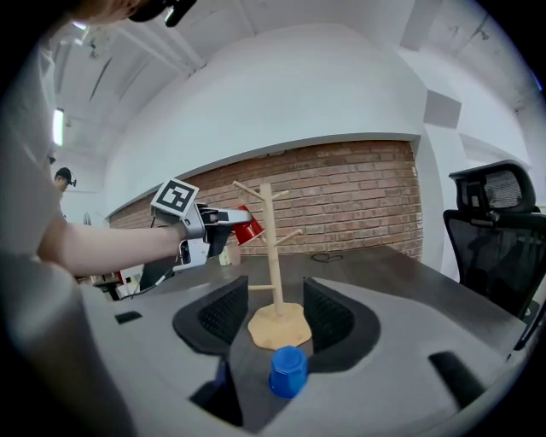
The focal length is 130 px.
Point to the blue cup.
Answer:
(288, 371)

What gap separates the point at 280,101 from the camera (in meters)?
0.667

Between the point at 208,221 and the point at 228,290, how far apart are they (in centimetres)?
18.0

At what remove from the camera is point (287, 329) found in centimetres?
23.4

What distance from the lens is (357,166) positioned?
0.695 metres

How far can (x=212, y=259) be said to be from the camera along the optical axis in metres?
0.837

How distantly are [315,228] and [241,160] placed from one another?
673 mm

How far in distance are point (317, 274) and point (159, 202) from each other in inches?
22.52

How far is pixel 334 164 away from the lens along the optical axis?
2.404ft

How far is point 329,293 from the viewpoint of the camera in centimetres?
7.5

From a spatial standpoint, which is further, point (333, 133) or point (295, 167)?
point (295, 167)

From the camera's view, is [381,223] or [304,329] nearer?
[304,329]

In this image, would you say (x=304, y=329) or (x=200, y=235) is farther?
(x=304, y=329)

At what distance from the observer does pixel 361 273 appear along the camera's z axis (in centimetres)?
43.0

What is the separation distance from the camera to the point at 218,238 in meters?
0.253

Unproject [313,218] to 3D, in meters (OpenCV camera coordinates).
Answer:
(0.253, 0.023, 0.777)

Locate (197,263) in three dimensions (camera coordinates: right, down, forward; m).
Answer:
(-0.129, 0.084, 0.194)

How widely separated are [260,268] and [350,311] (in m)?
0.645
